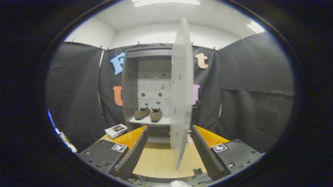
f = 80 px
**Not the pixel distance, the real one: how far is the small book near x=116, y=130 from the point at x=206, y=92, in centimeters? No need to be exact.**
126 centimetres

**How far is the point at x=211, y=93 from where the picture was taken, in centimeters? No need to be exact.**
110 centimetres

**Would you say the point at x=232, y=99 or the small book near x=116, y=130 is farther from the camera?**
the point at x=232, y=99

**The point at x=157, y=155 is how far from the camera, in centimeters? No need to be exact.**
54 centimetres

**Are the camera and the point at x=213, y=122 separated by more than 240 centimetres? Write 1 for yes and 0 for no.**
0

